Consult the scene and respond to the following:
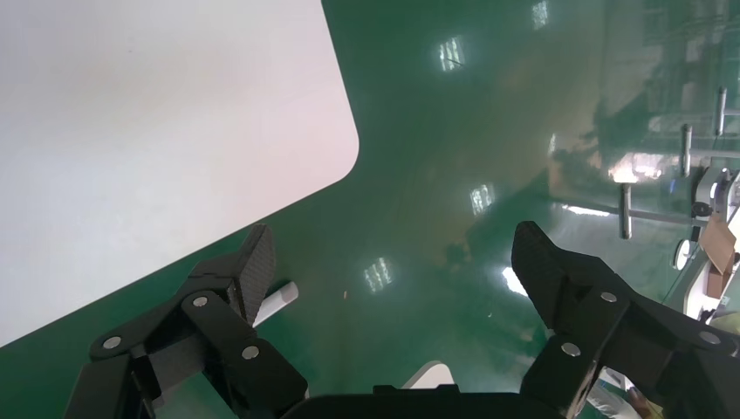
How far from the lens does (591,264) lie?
0.116m

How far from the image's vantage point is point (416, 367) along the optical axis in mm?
369

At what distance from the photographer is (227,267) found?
0.115 m

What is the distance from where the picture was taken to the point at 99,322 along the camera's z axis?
0.615 feet

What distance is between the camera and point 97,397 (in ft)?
0.240
